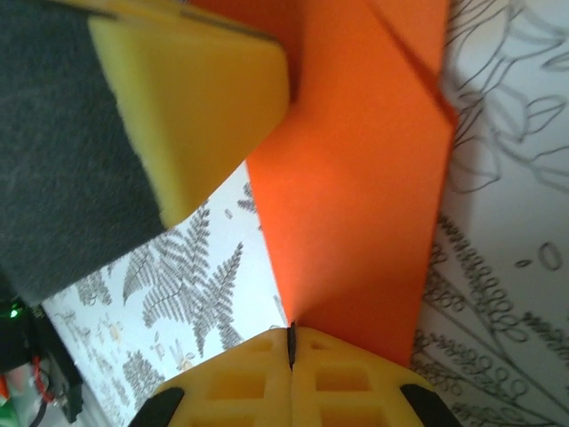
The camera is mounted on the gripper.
Input: Please report the distance between the lens and the point at (418, 228). In cm, please. A rough figure will do. Format: JSON
Output: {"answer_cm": 7}
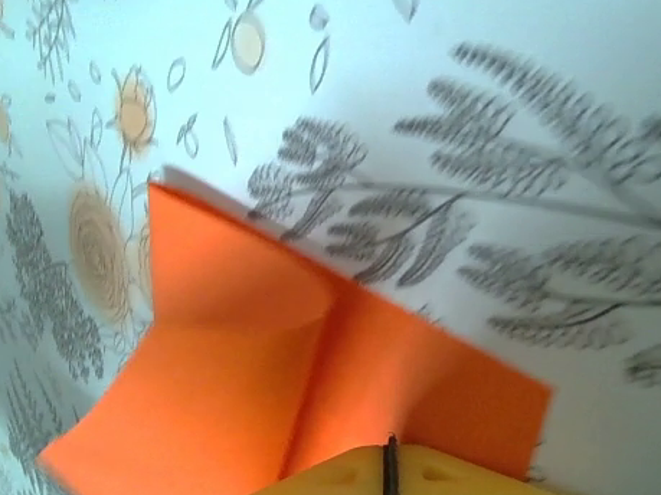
Input: Please report the distance between the lens and the point at (637, 453). In cm, please. A rough figure will do. Format: JSON
Output: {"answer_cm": 6}
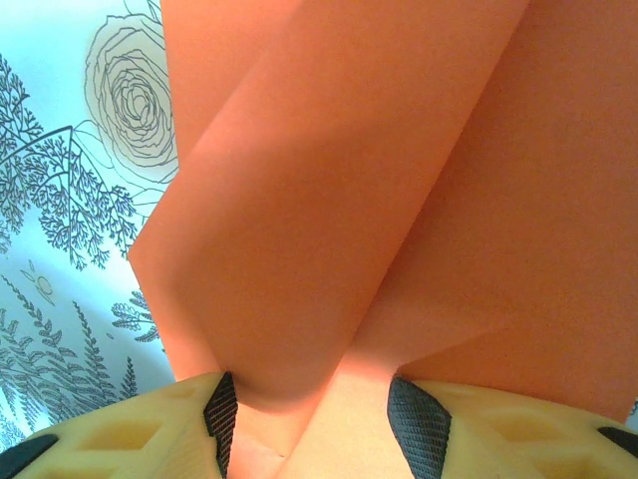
Input: Please report the distance between the lens and the point at (161, 364). In cm, please. A rough figure will do. Format: JSON
Output: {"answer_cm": 13}
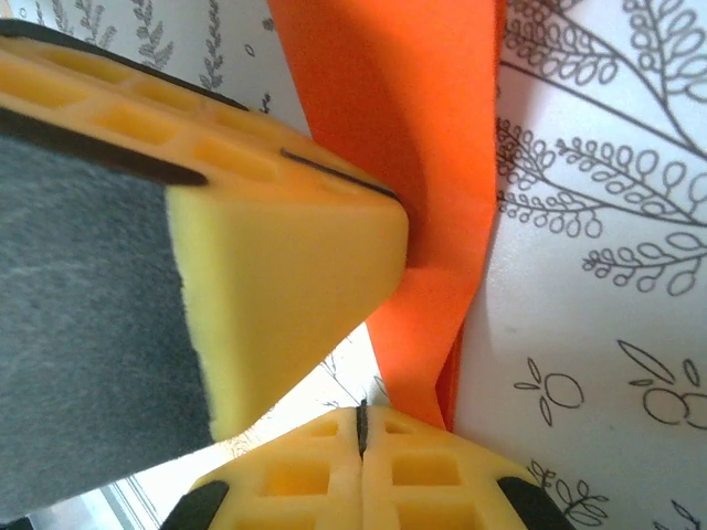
Input: Please report the distance between the lens and the point at (289, 409). In cm, please. A rough figure will do. Format: JSON
Output: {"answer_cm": 11}
